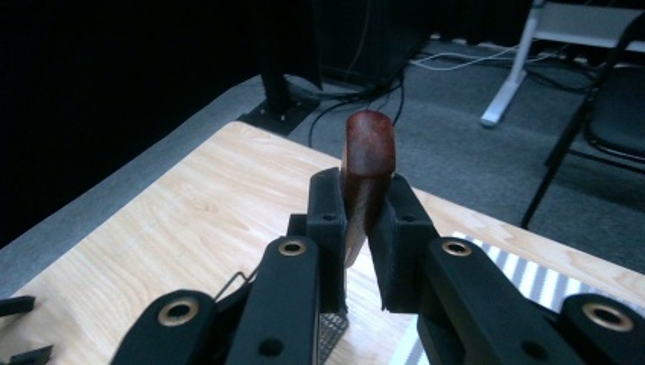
**1 in: is pixel x=444, y=286 farther than that from the camera? Answer yes or no.**
yes

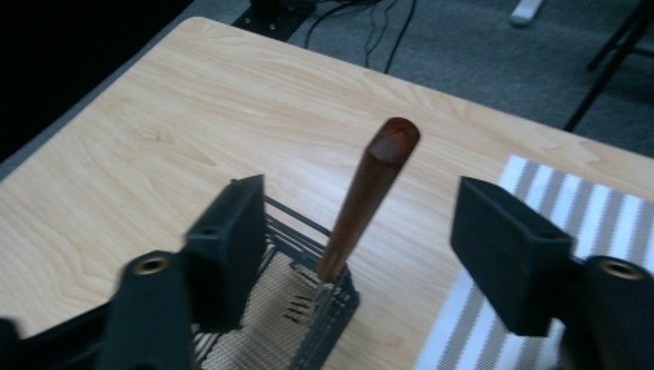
**30 in: is pixel x=121, y=85 farther than that from the camera? Answer yes or no.**
no

